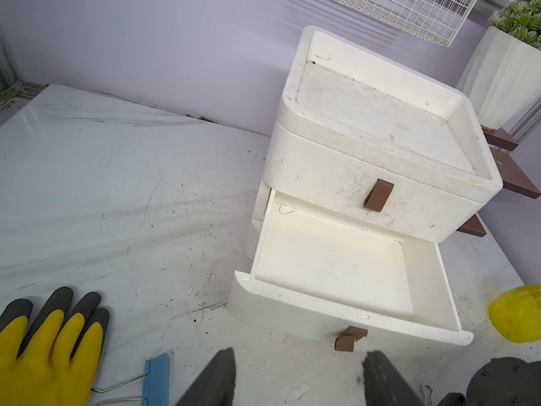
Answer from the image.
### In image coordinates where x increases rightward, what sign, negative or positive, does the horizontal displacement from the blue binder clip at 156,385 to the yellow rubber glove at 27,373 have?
Negative.

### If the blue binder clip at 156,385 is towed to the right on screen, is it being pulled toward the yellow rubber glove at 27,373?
No.

